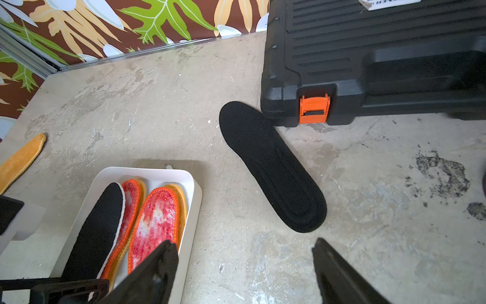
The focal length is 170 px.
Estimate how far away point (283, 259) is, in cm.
21.2
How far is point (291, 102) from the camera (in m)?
0.223
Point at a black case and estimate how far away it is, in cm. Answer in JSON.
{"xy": [399, 59], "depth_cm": 20.2}
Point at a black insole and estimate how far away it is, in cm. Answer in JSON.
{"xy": [292, 192], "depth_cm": 23.4}
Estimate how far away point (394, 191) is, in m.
0.213
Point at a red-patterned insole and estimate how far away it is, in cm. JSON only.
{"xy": [154, 231], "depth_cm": 24.3}
